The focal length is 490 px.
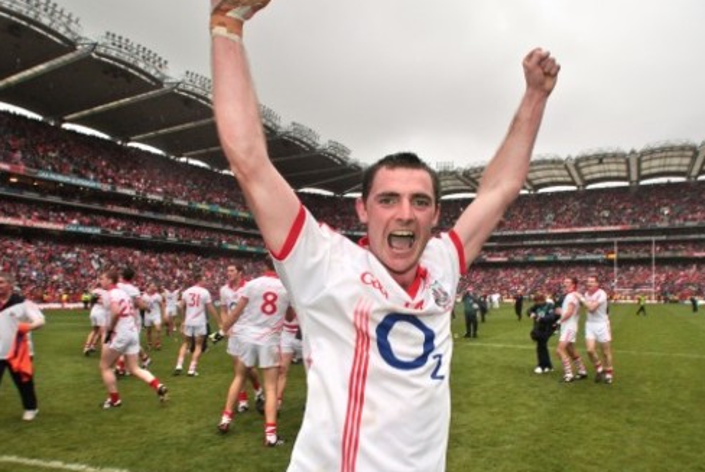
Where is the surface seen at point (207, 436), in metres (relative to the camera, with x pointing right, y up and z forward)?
(-2.05, -2.86, 6.90)

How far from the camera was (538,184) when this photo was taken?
64647 mm

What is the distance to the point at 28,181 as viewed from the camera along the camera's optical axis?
4351cm

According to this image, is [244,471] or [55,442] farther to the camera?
[55,442]

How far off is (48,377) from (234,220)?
173 ft

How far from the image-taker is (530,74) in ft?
7.49

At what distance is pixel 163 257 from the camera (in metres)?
50.1

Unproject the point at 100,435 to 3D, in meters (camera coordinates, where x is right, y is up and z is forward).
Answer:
(-3.55, -2.82, 6.94)

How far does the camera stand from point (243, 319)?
7.76 meters

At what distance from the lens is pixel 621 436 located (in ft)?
21.9

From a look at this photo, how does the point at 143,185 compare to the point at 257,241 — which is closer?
the point at 143,185

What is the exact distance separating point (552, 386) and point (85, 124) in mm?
48379

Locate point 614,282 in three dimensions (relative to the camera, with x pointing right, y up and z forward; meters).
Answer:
(32.82, -5.82, 59.71)

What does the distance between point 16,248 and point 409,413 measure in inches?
1742

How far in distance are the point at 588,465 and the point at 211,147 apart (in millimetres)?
51433

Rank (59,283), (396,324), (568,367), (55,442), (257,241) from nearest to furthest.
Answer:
(396,324)
(55,442)
(568,367)
(59,283)
(257,241)

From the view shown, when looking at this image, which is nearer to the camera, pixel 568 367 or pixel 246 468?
pixel 246 468

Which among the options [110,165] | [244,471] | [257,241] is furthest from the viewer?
[257,241]

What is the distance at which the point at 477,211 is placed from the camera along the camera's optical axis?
2.33 m

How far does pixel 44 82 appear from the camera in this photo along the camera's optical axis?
3748 centimetres

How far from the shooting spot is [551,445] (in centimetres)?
634

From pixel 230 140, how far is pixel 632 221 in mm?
71225

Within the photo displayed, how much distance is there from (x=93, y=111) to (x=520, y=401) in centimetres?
4443
